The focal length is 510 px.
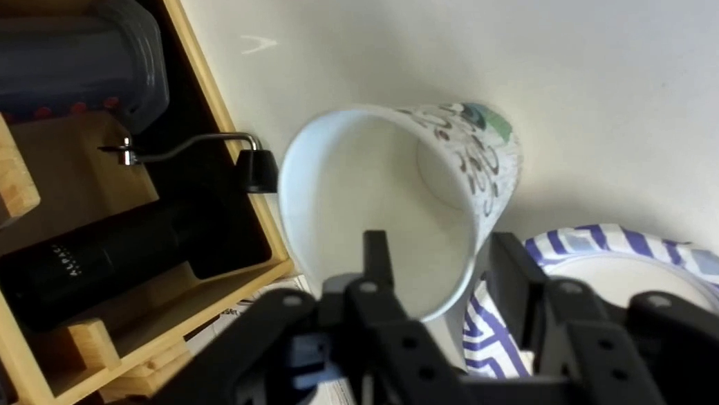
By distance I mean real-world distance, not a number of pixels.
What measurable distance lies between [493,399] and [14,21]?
35.4 cm

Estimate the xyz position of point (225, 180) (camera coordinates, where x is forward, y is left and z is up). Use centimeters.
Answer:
(37.9, 10.1, 1.7)

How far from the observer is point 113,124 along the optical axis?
0.401 metres

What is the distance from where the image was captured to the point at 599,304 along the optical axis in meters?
0.123

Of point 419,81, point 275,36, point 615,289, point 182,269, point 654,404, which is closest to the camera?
point 654,404

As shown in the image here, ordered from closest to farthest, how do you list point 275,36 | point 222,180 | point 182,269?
point 275,36
point 222,180
point 182,269

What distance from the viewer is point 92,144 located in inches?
15.61

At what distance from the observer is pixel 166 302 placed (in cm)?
39.1

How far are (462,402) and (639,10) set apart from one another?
0.692 feet

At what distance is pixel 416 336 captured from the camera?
0.100m

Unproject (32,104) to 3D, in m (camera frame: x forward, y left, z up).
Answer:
(0.302, 0.198, 0.059)

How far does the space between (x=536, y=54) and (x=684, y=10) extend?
0.060m

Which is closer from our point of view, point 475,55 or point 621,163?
point 621,163

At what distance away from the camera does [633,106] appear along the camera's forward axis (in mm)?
235

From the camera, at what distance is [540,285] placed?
0.134 m

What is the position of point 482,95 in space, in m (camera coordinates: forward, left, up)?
(0.270, -0.064, 0.056)

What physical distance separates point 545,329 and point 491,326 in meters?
0.158

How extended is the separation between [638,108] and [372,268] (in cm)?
16.4

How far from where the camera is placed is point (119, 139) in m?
0.397

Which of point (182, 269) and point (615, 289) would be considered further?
point (182, 269)

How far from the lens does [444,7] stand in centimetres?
26.8

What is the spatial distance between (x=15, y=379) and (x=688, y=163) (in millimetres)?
332

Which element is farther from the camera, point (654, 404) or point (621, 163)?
point (621, 163)
